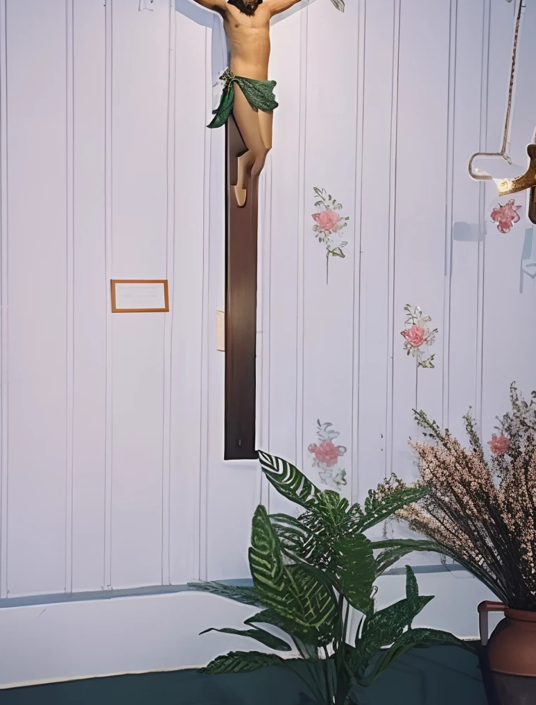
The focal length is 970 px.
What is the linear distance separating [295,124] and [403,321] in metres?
0.61

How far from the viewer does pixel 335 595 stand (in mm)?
2496

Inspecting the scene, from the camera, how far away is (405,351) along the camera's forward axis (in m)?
2.67

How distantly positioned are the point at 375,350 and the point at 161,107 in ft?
2.81

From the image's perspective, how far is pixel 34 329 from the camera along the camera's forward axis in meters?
2.42

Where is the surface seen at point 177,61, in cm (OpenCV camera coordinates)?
(-23, -75, 251)

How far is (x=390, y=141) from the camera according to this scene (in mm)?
2647

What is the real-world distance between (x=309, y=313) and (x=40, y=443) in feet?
2.58

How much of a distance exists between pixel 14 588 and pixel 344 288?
1.16 m

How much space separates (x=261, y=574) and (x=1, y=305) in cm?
92

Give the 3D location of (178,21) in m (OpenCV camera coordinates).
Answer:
(-0.23, -0.85, 2.51)

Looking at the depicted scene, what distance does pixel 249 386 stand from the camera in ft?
8.31

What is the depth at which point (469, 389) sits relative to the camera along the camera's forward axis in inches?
107

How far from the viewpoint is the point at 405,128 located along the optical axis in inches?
105

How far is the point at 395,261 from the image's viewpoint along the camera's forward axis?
266cm

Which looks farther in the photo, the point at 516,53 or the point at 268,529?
the point at 516,53

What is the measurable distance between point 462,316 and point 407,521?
59cm

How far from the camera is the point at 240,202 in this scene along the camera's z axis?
2.51 meters

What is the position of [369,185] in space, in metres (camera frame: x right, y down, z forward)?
(0.27, -0.45, 2.64)
